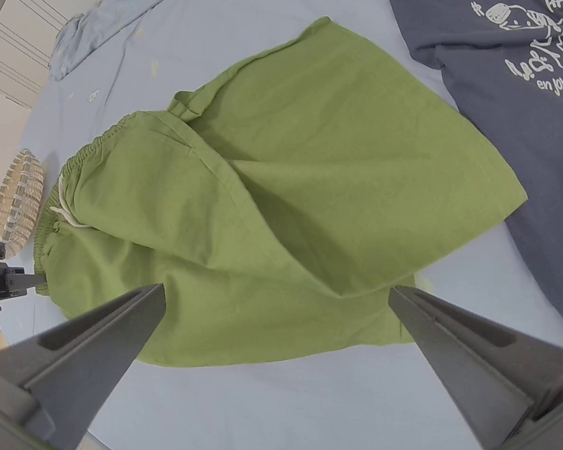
Looking through the camera, the point at x=138, y=108 is about 31.6cm away.
From the viewpoint of this photo, the point at x=405, y=305 is 8.9cm away.
From the viewpoint of this photo, the point at x=231, y=91 is 21.9cm away.
The point at x=405, y=305 and the point at x=488, y=239 are 10.3cm apart.
The distance from the camera to the point at x=488, y=239 is 13.8cm.
The camera is separated from the point at x=361, y=269 by 16.1cm.
